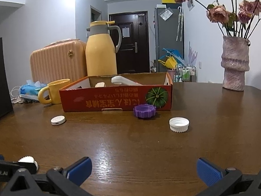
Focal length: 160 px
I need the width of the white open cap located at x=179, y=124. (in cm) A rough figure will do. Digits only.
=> 4
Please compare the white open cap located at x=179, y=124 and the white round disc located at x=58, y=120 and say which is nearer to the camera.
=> white open cap
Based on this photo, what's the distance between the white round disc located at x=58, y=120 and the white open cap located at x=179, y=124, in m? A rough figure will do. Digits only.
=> 0.30
